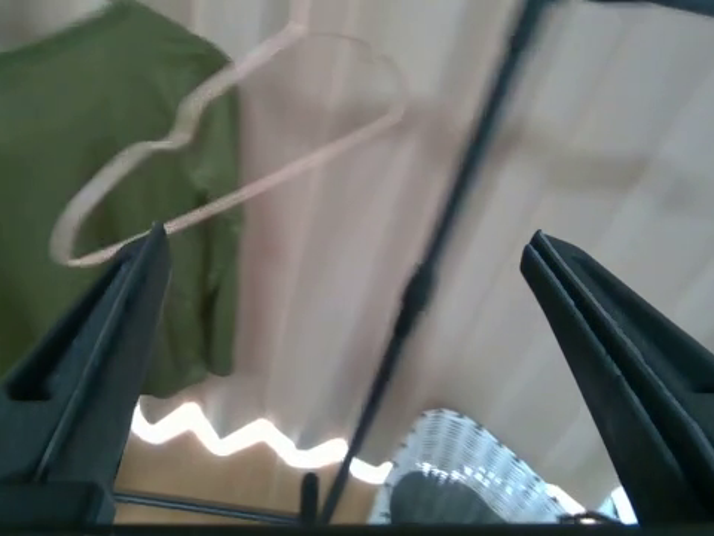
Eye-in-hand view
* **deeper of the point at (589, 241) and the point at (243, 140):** The point at (589, 241).
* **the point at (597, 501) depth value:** 134 centimetres.
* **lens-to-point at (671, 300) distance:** 87 centimetres.
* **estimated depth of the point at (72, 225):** 54 centimetres.
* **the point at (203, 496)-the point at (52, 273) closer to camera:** The point at (52, 273).
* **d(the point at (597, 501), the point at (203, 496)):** 105 centimetres.
